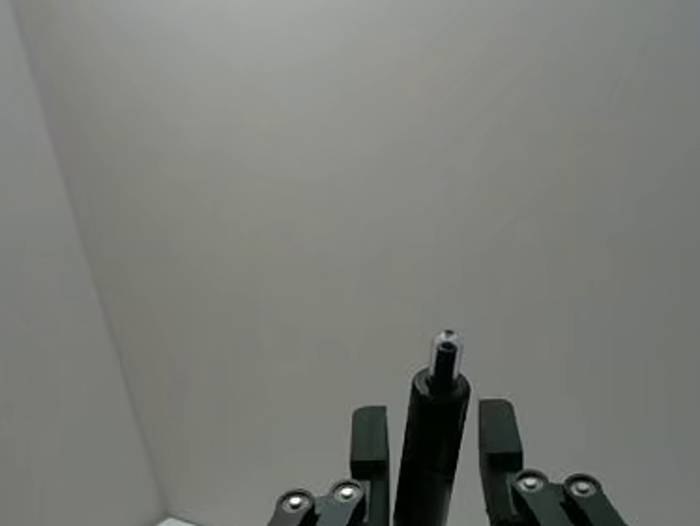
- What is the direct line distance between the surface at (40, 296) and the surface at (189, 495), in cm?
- About 31.6cm, straight-line.
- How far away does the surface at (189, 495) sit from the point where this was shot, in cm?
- 99.3cm.
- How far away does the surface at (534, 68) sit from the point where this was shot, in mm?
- Somewhere near 480mm.
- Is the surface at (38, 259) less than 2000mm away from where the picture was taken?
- yes
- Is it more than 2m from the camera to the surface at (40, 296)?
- no
